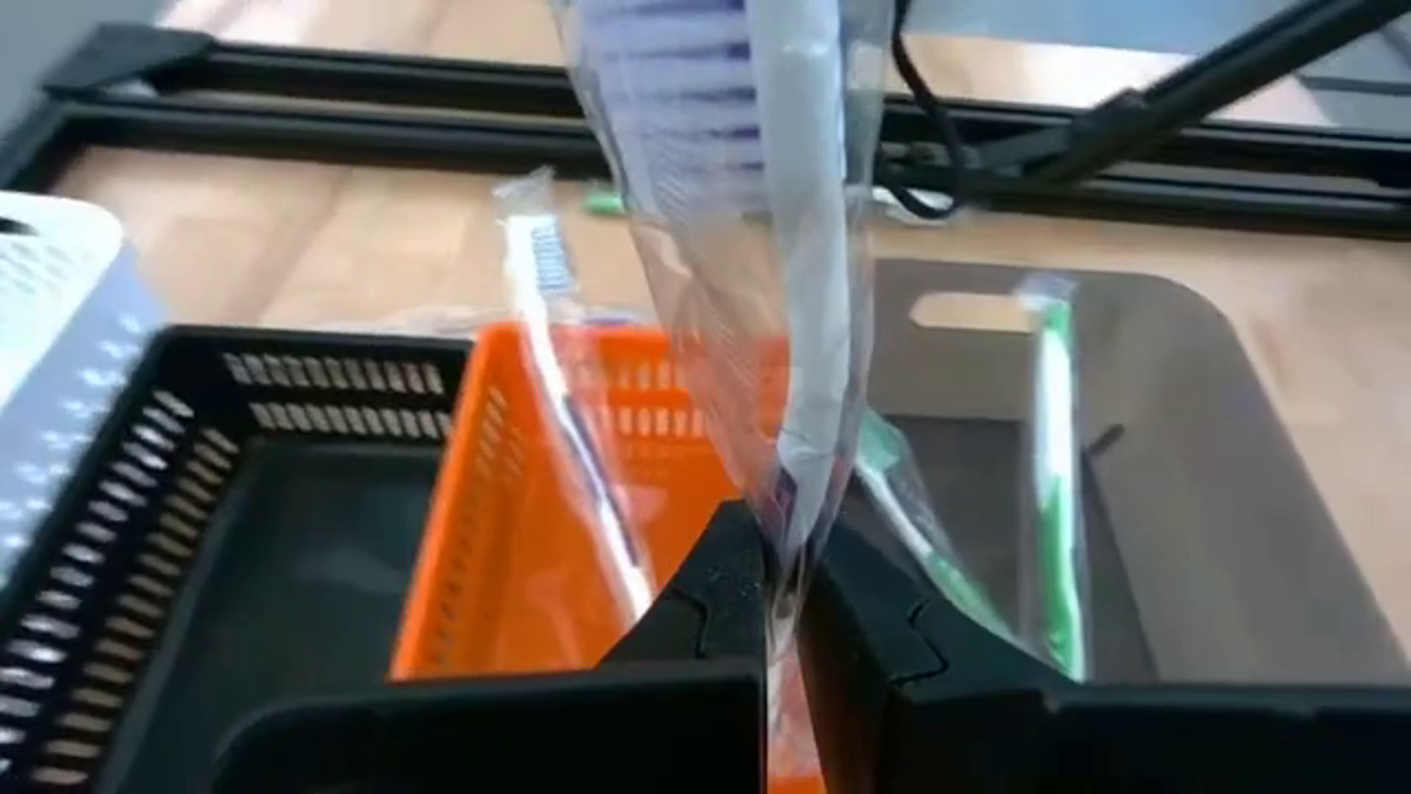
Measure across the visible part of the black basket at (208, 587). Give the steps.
Real size: about 13.0 cm
Opposite edges: (221, 735), (241, 332)
Size in pixels = sqrt((241 - 221)^2 + (735 - 332)^2) = 403 px
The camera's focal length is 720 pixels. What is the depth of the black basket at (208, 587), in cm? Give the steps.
Depth = focal length * real size / size in pixels = 720 * 13.0 / 403 = 23.2 cm
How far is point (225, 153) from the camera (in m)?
0.368
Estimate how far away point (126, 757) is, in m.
0.212
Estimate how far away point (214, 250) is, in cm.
33.2
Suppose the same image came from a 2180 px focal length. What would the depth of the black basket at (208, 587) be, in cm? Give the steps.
Depth = focal length * real size / size in pixels = 2180 * 13.0 / 403 = 70.3 cm
